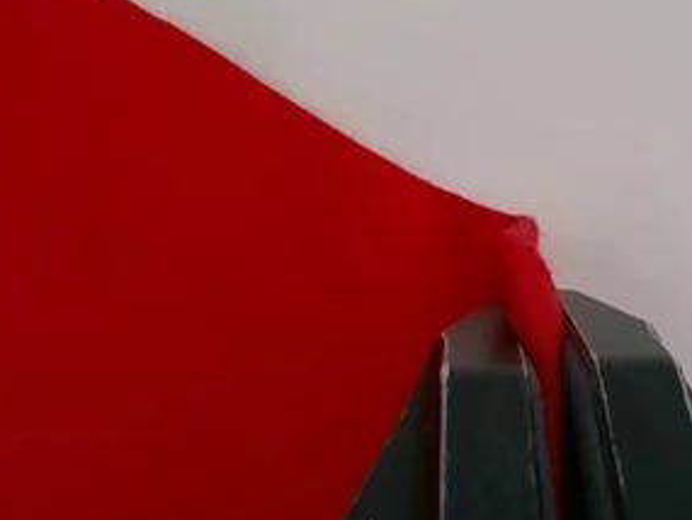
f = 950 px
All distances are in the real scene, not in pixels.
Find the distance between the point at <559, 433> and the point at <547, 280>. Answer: Around 0.023 meters
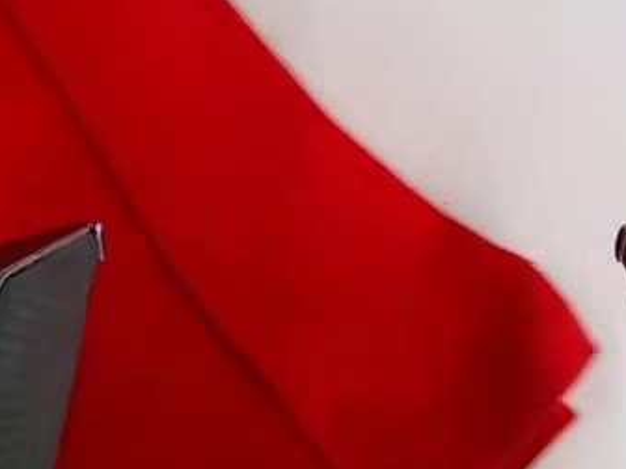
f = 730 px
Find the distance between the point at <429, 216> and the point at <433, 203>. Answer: Around 0.003 meters
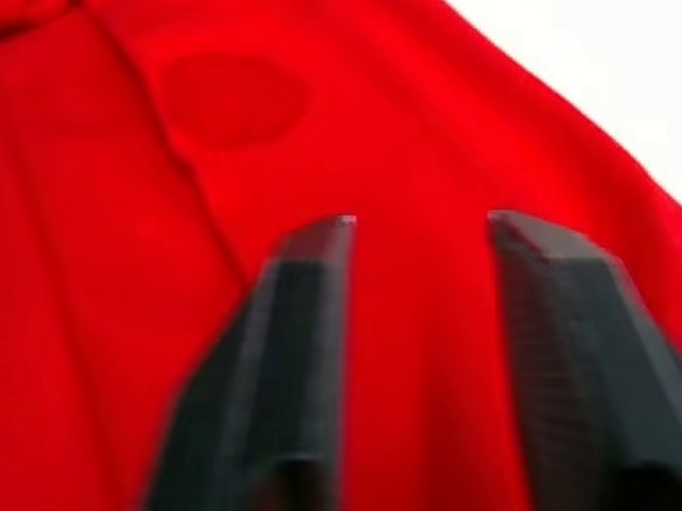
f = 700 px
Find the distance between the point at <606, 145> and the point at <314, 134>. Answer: Around 0.070 meters
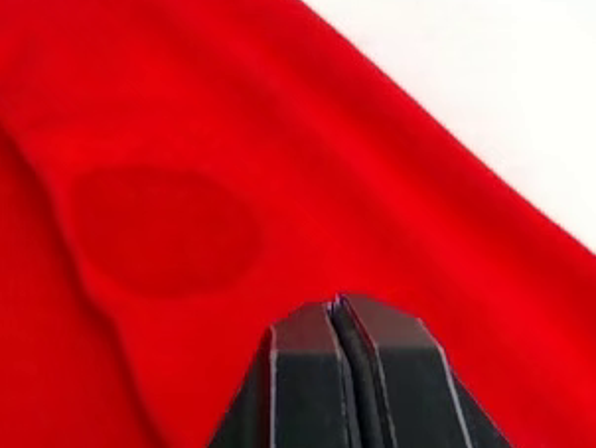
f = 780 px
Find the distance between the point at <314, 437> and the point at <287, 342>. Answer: Around 0.014 meters
